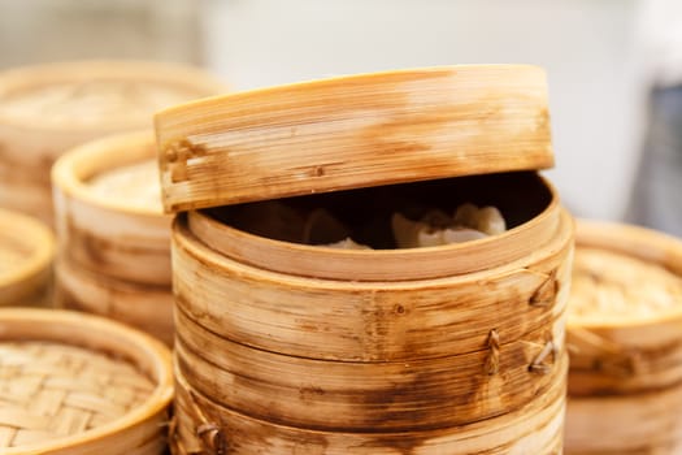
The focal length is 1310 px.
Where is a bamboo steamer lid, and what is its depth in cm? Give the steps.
Pixel: (355, 135)
Edge pixels: (160, 159), (546, 108)
Apparent size = √((546 − 160)² + (159 − 108)²) = 389 px
True size ≈ 18.0 cm
Depth = focal length × true size / apparent size = 1310 × 18.0 / 389 = 60.6 cm
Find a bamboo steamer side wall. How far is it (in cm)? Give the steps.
Pixel: (368, 306)
Edge pixels: (177, 302), (563, 306)
Apparent size = √((563 − 177)² + (306 − 302)²) = 386 px
True size ≈ 17.5 cm
Depth = focal length × true size / apparent size = 1310 × 17.5 / 386 = 59.4 cm
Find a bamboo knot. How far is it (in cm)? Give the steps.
Pixel: (492, 352)
Edge pixels: (491, 375), (494, 329)
Apparent size = √((494 − 491)² + (375 − 329)²) = 46 px
True size ≈ 2.1 cm
Depth = focal length × true size / apparent size = 1310 × 2.1 / 46 = 59.8 cm
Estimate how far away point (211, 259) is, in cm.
62.1
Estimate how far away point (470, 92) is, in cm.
61.0
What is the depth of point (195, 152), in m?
0.636
